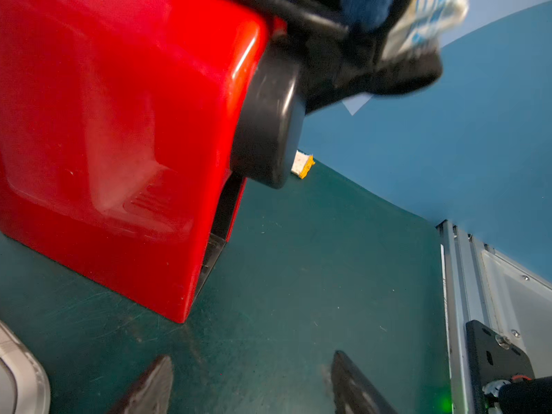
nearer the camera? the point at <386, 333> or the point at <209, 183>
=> point at <209, 183>
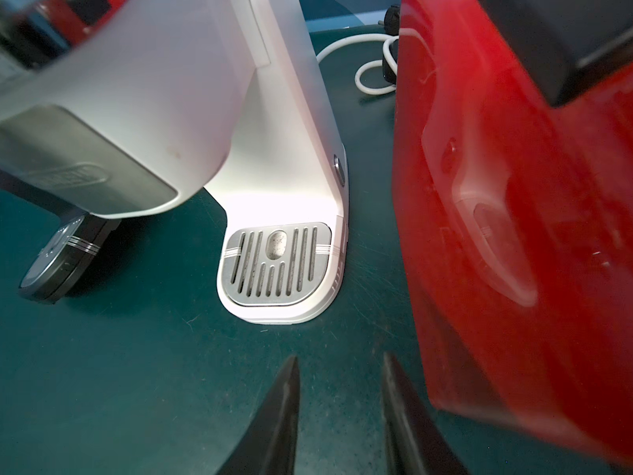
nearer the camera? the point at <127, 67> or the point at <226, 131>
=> point at <127, 67>
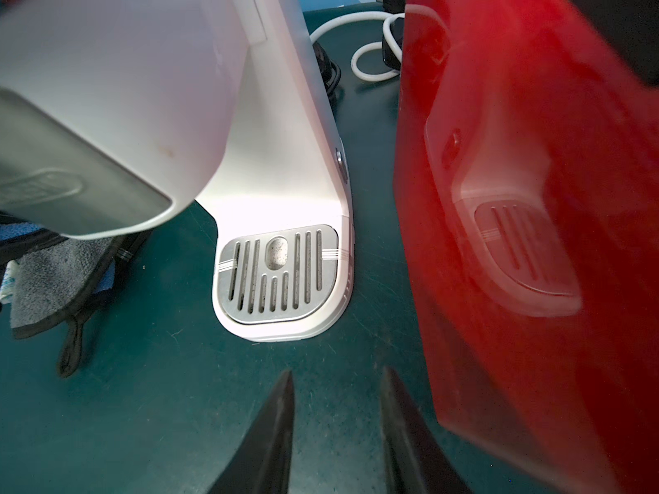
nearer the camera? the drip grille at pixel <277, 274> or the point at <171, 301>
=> drip grille at pixel <277, 274>
